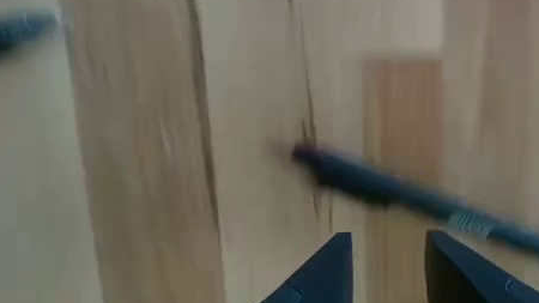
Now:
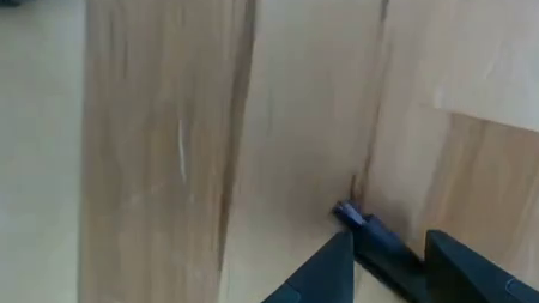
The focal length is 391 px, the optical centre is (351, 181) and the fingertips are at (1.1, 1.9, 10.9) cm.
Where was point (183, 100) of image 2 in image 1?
[159, 100]
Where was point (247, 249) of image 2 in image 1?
[236, 205]
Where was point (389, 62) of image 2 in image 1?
[305, 31]
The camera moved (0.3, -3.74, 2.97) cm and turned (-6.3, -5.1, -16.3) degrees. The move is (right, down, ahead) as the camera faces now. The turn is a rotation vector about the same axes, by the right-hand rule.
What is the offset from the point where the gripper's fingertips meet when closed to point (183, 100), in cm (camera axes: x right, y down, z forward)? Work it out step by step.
In image 1: (159, 100)
Lens distortion: small
Without the rotation = (159, 100) rotated by (6.3, 5.1, 16.3) degrees = (230, 12)
Disparity in y = 12 − 100 = -88 px
Pixels from centre = 12 − 181 = -169 px
Depth = (focal length × move down − pixels from centre × move ahead) ÷ disparity = (391 × (-3.74) − (-169) × 2.97) ÷ (-88) = (-1462.34 − (-501.93)) ÷ (-88) = -960.41 ÷ (-88) = 10.9 cm
Right of the camera = (x − centre x) × depth ÷ focal length = (183 − 351) × 10.9 ÷ 391 = -4.7 cm
Down from the camera = (y − centre y) × depth ÷ focal length = (100 − 181) × 10.9 ÷ 391 = -2.3 cm
From the fingertips = (right, down, depth) − fingertips = (-4.7, -2.3, 10.9) − (1.1, 1.9, 10.9) = (-5.8, -4.2, 0.0) cm
If I closed now, would that point be between the fingertips? no
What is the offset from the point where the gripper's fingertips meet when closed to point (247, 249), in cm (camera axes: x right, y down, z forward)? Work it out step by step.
In image 1: (236, 205)
Lens distortion: small
Without the rotation = (236, 205) rotated by (6.3, 5.1, 16.3) degrees = (276, 135)
Disparity in y = 135 − 249 = -114 px
Pixels from centre = 135 − 181 = -46 px
Depth = (focal length × move down − pixels from centre × move ahead) ÷ disparity = (391 × (-3.74) − (-46) × 2.97) ÷ (-114) = (-1462.34 − (-136.62)) ÷ (-114) = -1325.72 ÷ (-114) = 11.6 cm
Right of the camera = (x − centre x) × depth ÷ focal length = (247 − 351) × 11.6 ÷ 391 = -3.1 cm
Down from the camera = (y − centre y) × depth ÷ focal length = (249 − 181) × 11.6 ÷ 391 = 2.0 cm
From the fingertips = (right, down, depth) − fingertips = (-3.1, 2.0, 11.6) − (1.1, 1.9, 10.9) = (-4.2, 0.1, 0.7) cm
If I closed now, would that point be between the fingertips? maybe
